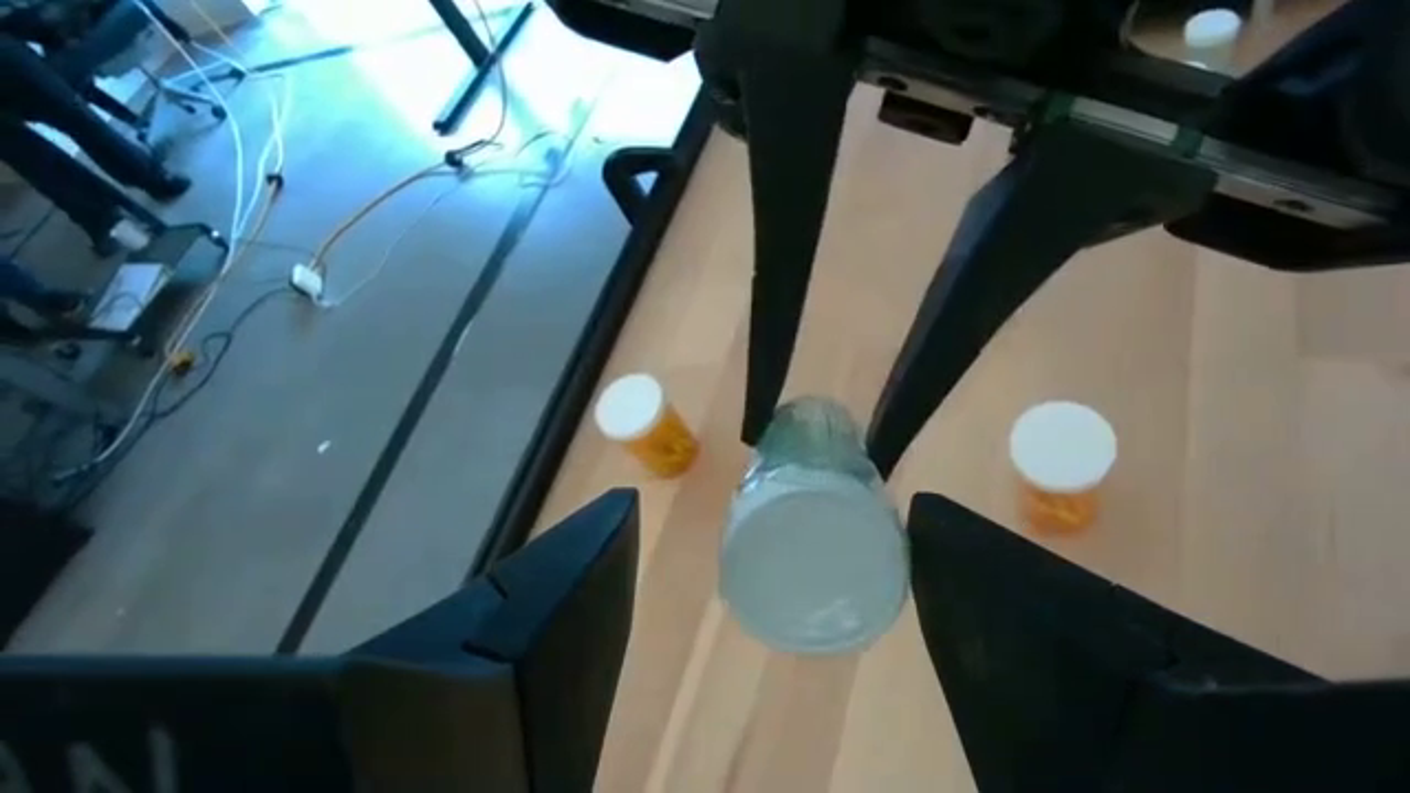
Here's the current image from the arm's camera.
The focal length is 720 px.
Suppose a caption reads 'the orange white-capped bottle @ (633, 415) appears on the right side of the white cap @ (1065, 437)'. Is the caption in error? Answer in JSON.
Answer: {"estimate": "yes"}
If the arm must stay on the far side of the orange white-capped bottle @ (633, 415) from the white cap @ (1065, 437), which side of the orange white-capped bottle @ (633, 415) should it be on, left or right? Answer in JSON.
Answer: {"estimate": "left"}
